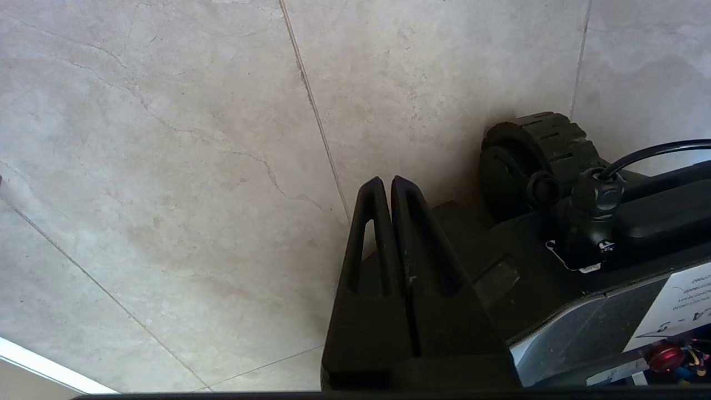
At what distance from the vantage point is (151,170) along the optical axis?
0.371 m

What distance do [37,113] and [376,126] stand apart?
0.310 metres

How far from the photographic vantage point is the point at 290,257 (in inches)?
18.56

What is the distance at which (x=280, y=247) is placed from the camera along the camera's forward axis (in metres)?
0.460

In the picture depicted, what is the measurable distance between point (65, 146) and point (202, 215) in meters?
0.140

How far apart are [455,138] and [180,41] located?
0.999 feet

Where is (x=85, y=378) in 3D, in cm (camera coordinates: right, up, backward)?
(-38.6, -25.0, -51.6)

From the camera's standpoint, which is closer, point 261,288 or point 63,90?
point 63,90

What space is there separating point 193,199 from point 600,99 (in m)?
0.505

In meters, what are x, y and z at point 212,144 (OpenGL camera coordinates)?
(-0.148, 0.061, -0.374)

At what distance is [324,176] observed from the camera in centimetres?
42.0

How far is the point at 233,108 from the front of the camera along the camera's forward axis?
0.360 metres

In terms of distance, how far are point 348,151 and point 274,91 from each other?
4.03 inches

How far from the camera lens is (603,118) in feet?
1.544

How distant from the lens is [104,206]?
0.377m

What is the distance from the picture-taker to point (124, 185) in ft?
1.218

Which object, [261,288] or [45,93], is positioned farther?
[261,288]

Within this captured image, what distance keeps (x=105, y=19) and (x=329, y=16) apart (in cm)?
18.5

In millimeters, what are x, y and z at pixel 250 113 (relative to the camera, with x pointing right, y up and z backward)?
(-107, 91, -367)

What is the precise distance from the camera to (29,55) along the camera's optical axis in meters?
0.289
